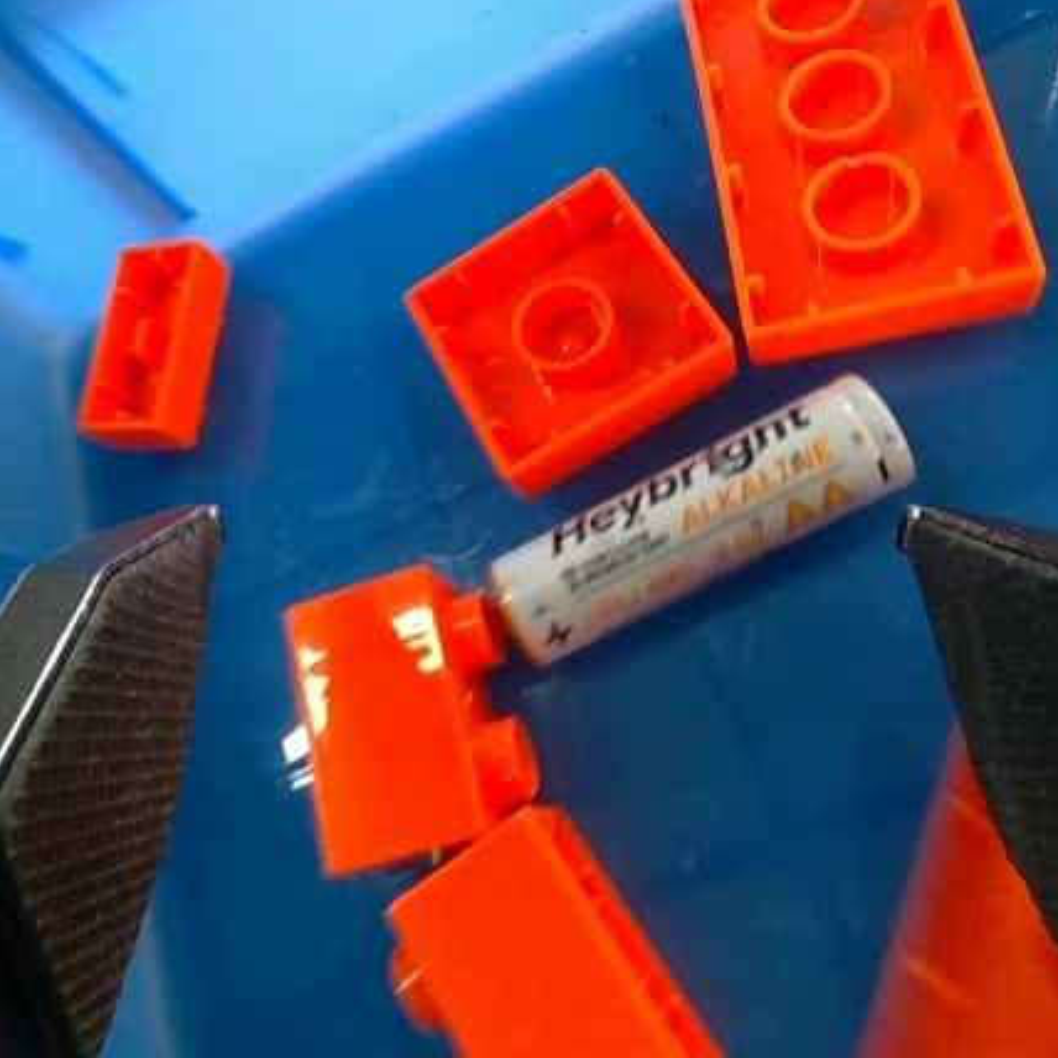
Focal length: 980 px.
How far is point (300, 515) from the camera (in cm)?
16.5
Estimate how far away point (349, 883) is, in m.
0.139
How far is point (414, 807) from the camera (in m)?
0.119
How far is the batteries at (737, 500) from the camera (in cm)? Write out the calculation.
Actual span: about 5.4 cm
Edge pixels: (508, 615), (895, 421)
Span in pixels = sqrt((895 - 508)^2 + (615 - 421)^2) = 433 px
Distance = focal length * actual span / span in pixels = 980 * 5.4 / 433 = 12.2 cm
